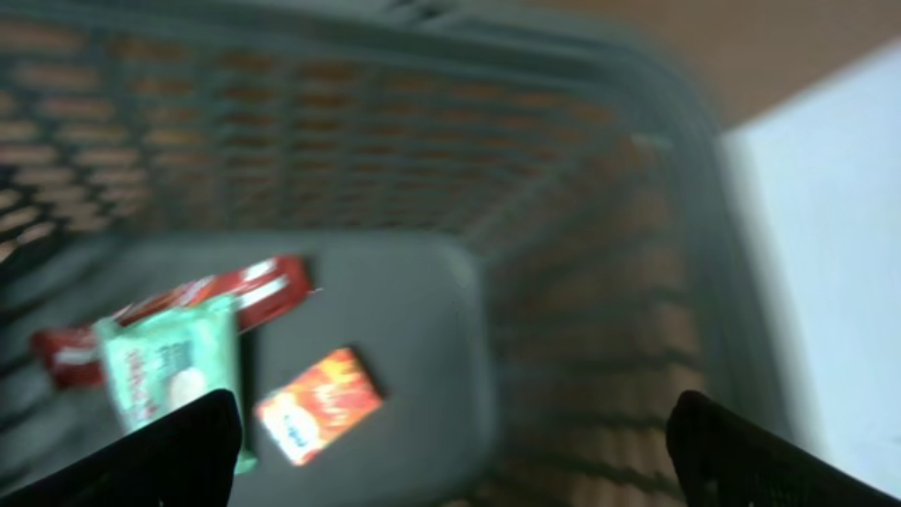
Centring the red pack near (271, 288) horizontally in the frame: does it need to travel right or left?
Right
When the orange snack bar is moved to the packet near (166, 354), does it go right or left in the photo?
Left
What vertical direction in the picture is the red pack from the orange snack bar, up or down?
Up
